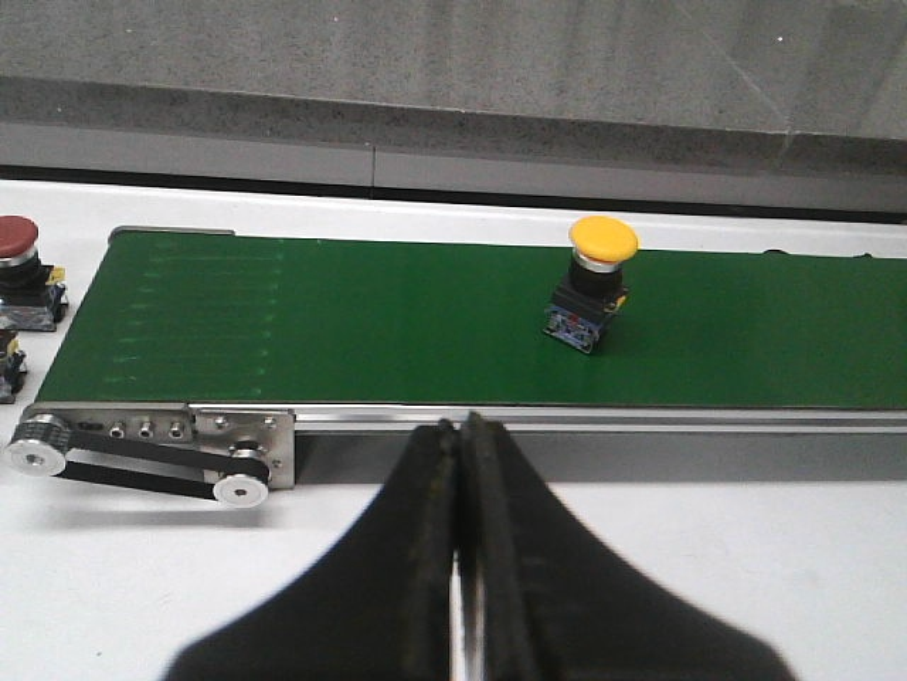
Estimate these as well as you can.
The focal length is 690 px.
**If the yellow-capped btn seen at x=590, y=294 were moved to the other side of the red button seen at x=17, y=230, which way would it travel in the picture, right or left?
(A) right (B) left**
(B)

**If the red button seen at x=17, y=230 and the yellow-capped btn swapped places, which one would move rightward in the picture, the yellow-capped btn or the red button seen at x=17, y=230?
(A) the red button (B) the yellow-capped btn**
(A)

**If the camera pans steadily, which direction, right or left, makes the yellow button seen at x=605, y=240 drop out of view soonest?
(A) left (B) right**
(A)

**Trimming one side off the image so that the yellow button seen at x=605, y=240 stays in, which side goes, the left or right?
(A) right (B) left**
(B)

